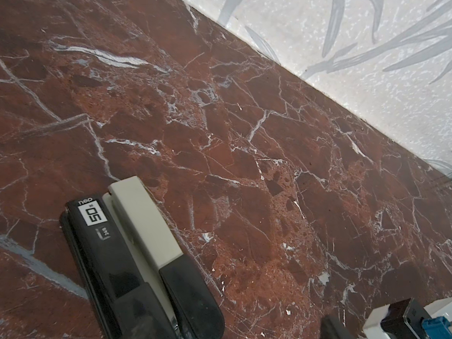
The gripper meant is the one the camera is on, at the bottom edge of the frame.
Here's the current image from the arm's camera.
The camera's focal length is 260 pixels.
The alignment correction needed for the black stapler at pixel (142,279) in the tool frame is 2.6 inches to the left and 2.1 inches down.
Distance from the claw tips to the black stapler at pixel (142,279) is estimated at 4.5 inches.
